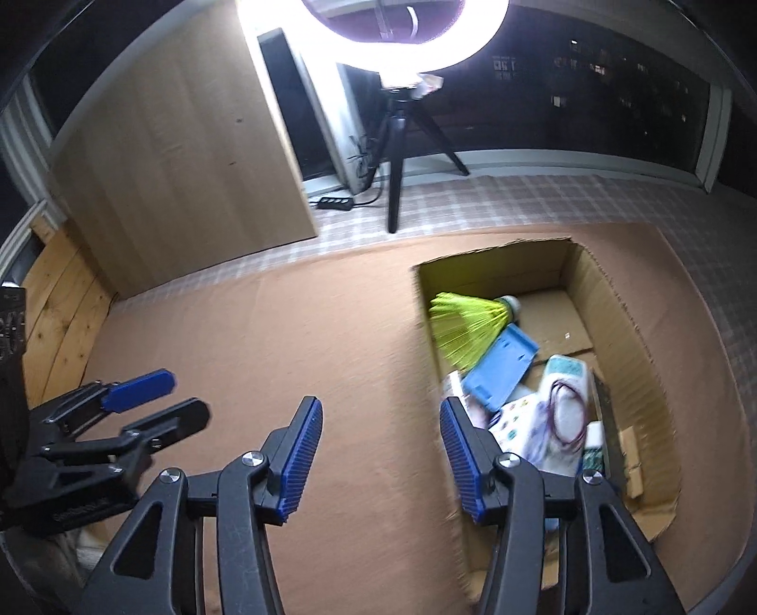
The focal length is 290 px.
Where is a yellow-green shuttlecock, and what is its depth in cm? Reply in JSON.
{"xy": [466, 325], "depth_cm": 22.3}
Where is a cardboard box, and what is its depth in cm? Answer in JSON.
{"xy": [571, 312], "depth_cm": 24.9}
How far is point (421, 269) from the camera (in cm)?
24.8
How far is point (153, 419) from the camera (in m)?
0.099
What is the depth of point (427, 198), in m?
0.418
